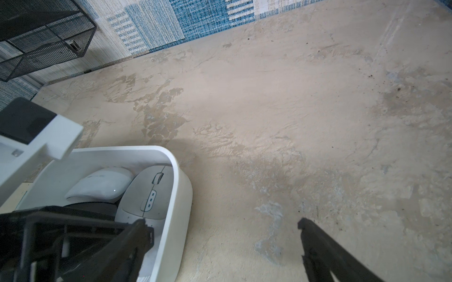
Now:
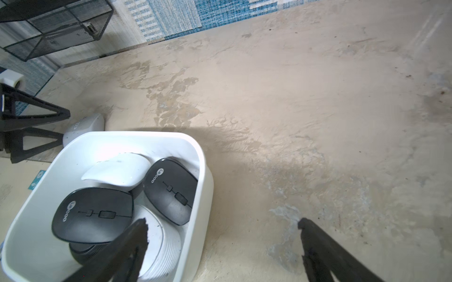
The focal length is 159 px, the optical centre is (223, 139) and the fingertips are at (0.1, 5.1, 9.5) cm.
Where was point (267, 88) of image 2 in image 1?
[248, 93]
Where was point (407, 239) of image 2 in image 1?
[375, 222]
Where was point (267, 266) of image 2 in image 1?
[255, 261]
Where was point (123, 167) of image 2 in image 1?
[106, 181]
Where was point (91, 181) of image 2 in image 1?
[75, 198]
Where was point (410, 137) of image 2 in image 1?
[374, 130]
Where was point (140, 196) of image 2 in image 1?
[124, 206]
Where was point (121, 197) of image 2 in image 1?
[106, 208]
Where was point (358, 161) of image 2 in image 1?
[331, 155]
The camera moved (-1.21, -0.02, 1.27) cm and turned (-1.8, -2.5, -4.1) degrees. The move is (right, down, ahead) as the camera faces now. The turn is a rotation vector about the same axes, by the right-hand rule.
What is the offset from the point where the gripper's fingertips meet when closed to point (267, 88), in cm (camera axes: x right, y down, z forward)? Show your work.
In image 1: (248, 93)
Lens distortion: small
Without the rotation = (248, 93) rotated by (1.8, 2.5, 4.1) degrees = (259, 89)
Disparity in x = 259 - 267 = -8 px, too small to triangulate
Estimated depth ~ 27.7 cm
Right of the camera ~ 7.7 cm
Down from the camera ~ -8.4 cm
From the fingertips = (right, down, depth) - fingertips = (7.7, -8.4, 27.7) - (0.1, 5.1, 9.5) = (7.6, -13.5, 18.2) cm
Is that point where the fingertips would close? no
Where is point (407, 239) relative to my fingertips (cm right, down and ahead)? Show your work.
In image 1: (375, 222)
Lens distortion: small
Without the rotation = (375, 222) rotated by (1.8, 2.5, 4.1) degrees = (380, 230)
Disparity in x = 380 - 407 = -27 px
Pixels from centre = 380 - 223 = 157 px
Depth = (focal length * move right - pixels from centre * move ahead) / disparity = (159 * (-1.21) - 157 * 1.27) / (-27) = (-192.39 - 199.39) / (-27) = -391.78 / (-27) = 14.5 cm
Right of the camera ~ 16.9 cm
Down from the camera ~ 8.5 cm
From the fingertips = (right, down, depth) - fingertips = (16.9, 8.5, 14.5) - (0.1, 5.1, 9.5) = (16.8, 3.4, 5.0) cm
Is that point where the fingertips would close? no
